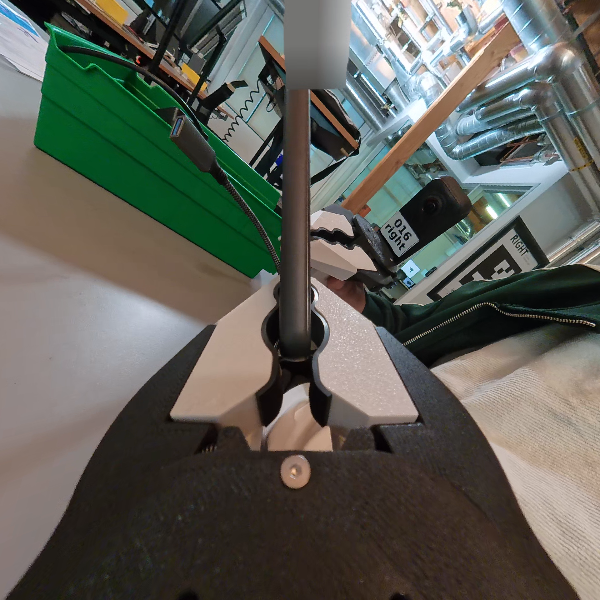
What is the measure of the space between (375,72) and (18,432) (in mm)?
5779

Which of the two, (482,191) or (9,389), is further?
(482,191)

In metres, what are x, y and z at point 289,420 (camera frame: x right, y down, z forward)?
(-0.012, 0.137, 0.287)

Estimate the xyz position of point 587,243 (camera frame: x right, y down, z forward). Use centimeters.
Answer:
(264.8, -51.7, 232.0)

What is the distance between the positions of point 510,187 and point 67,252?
3.989 meters

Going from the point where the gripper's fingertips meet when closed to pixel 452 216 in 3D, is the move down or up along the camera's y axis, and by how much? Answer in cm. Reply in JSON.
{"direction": "up", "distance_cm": 6.0}

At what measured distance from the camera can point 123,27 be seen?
6.613ft

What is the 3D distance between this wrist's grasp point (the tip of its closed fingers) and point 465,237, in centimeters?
485.0

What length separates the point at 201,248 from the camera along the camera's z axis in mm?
339

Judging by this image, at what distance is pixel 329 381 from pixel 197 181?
0.292 m

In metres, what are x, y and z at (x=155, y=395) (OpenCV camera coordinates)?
(-0.040, 0.026, 0.069)

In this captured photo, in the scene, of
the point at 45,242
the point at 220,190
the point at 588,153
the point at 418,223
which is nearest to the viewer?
the point at 45,242

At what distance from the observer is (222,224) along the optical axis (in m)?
0.322

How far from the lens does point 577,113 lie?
179.9 cm

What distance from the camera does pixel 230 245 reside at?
1.120 ft

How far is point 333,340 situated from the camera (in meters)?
0.088

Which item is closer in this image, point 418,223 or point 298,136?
point 298,136

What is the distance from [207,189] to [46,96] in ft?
0.484

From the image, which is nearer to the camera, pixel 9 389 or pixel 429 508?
pixel 429 508

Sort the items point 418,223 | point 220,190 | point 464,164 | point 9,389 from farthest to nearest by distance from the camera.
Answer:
point 464,164
point 220,190
point 418,223
point 9,389

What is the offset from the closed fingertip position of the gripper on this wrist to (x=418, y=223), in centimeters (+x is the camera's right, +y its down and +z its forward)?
(11.6, -6.1, 9.4)

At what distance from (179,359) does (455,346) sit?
1.012 ft

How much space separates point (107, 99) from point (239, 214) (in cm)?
15.2

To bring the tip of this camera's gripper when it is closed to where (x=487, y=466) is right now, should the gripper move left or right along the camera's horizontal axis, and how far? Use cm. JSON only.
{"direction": "right", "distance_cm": 4.1}

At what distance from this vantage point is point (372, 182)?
8.742ft

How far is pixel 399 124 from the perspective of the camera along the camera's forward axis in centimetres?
404.0

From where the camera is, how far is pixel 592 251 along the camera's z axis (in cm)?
216.9
